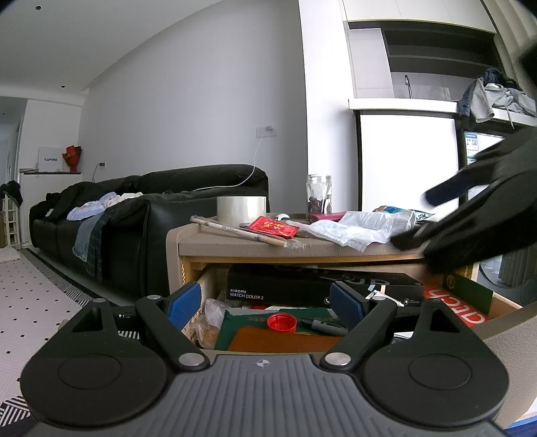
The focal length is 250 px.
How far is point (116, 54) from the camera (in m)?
2.243
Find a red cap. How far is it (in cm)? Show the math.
Location: (282, 323)
Edge pixels: (266, 320), (297, 324)
Apparent size = sqrt((297 - 266)^2 + (324 - 320)^2) = 31 px
True size ≈ 3.0 cm
Depth = focal length * true size / apparent size = 250 * 3.0 / 31 = 24.2 cm
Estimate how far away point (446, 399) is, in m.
0.033
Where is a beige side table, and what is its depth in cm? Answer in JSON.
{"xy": [302, 247], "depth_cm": 26.5}
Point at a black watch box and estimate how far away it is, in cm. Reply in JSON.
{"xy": [302, 290], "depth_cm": 28.9}
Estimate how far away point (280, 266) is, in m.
0.317
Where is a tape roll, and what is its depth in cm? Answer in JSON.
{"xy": [241, 208], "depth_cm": 41.1}
